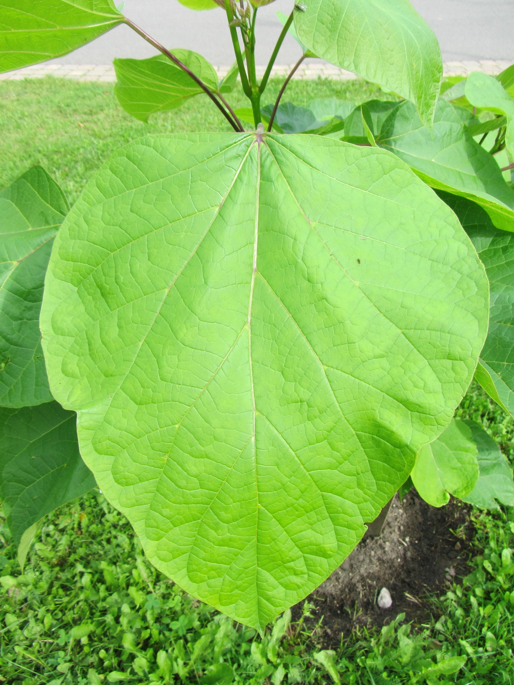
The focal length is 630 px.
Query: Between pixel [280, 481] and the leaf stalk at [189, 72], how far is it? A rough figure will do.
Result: Around 324 millimetres.
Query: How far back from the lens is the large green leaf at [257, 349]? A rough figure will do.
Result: Around 391 millimetres.
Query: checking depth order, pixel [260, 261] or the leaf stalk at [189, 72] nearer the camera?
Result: Pixel [260, 261].
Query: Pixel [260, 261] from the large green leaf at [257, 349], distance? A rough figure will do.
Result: Around 58 millimetres.
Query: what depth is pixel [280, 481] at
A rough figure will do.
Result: Around 379 millimetres.
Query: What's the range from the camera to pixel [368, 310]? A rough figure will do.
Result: Around 391 millimetres.
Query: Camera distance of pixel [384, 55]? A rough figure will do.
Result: Around 400 millimetres.
